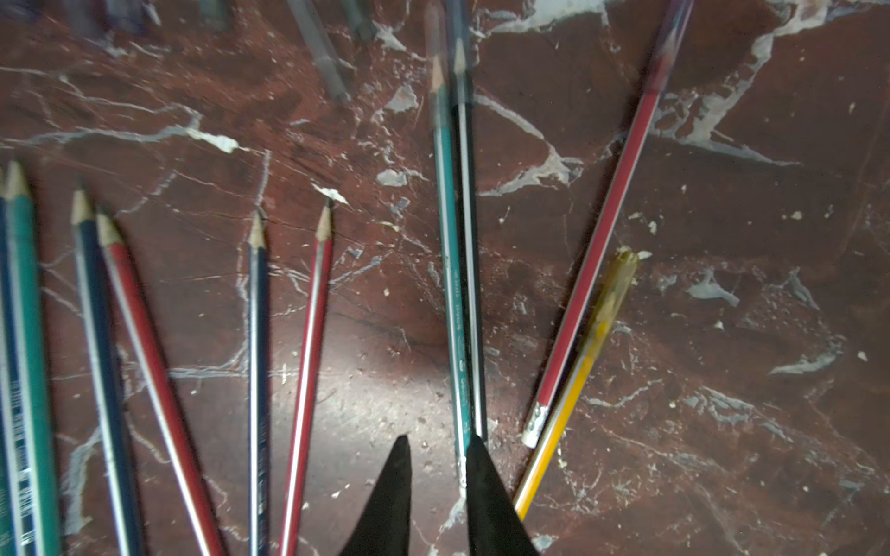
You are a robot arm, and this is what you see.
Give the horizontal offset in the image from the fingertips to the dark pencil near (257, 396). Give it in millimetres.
left by 81
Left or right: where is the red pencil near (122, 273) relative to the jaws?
left
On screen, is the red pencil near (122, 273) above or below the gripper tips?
above
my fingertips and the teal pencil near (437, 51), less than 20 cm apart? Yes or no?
yes
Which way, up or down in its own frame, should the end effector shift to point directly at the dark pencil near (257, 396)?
down
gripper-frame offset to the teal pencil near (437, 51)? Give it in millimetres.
left by 1; up by 108; forward by 96
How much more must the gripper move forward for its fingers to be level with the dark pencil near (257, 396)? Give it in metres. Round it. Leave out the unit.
0.04
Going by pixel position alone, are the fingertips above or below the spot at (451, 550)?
above
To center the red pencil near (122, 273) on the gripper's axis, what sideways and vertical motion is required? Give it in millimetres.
left by 135; up by 29
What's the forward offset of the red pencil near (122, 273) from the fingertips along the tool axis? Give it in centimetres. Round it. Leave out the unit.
6
